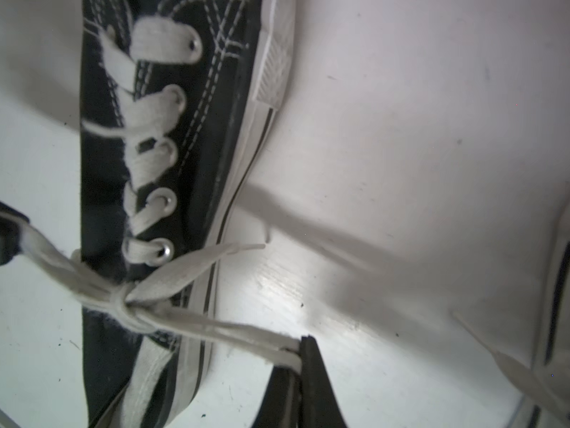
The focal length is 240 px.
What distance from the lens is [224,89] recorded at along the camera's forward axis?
0.265 ft

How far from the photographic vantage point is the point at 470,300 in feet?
0.322

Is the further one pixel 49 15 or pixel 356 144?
pixel 49 15

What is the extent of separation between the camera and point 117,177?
0.102 meters

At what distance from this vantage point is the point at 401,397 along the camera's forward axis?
0.374ft

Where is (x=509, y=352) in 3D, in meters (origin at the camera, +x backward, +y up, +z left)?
(-0.097, -0.054, -0.094)

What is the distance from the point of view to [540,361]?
0.088 m

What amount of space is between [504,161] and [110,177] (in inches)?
6.16

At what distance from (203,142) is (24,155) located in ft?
0.499

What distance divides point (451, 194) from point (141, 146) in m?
0.116

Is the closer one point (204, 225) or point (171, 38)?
point (171, 38)

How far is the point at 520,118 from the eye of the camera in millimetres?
83

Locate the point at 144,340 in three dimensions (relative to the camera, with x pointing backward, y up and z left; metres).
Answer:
(-0.103, -0.049, 0.059)

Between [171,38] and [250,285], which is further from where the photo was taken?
[250,285]

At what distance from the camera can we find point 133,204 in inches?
3.54

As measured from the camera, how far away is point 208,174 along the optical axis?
0.091m

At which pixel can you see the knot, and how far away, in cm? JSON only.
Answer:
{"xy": [127, 296], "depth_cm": 8.9}

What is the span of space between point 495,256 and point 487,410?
66 millimetres
